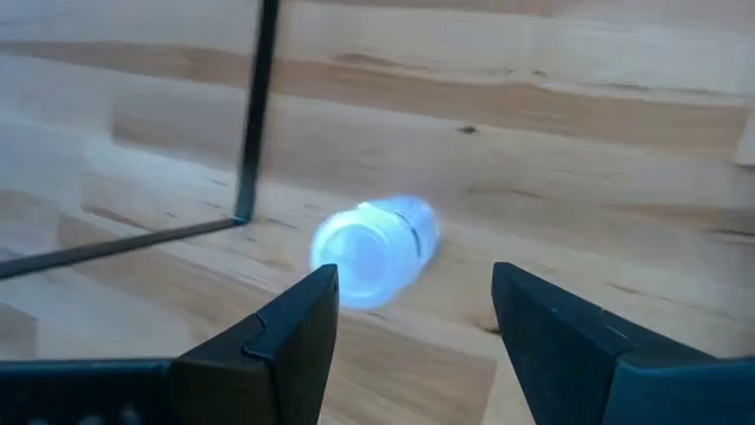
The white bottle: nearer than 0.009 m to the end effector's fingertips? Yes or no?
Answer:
No.
